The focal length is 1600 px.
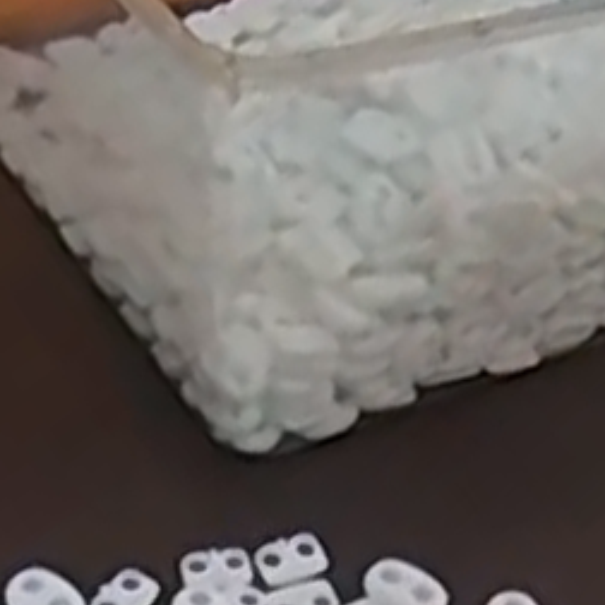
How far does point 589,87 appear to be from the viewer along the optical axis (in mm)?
492

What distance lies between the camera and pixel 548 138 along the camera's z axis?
47.5 cm

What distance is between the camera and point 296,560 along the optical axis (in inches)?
17.07

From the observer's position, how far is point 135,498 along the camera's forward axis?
0.449 m

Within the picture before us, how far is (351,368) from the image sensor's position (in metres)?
0.460

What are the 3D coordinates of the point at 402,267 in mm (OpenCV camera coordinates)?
(29, -10, 457)

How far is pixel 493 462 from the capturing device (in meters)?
0.472

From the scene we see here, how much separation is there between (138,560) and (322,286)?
0.303 feet

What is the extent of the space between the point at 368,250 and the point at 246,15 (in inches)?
8.70

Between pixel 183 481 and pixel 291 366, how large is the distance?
46 mm

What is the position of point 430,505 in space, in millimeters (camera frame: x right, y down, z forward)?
(37, 58, 455)

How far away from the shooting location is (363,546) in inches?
17.26

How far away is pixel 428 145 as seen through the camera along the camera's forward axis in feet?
1.544

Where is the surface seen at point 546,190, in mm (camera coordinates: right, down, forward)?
(70, -32, 456)

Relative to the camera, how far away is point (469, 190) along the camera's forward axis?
0.456 metres

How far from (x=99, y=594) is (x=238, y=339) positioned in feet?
0.265

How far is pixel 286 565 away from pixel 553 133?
0.152 m
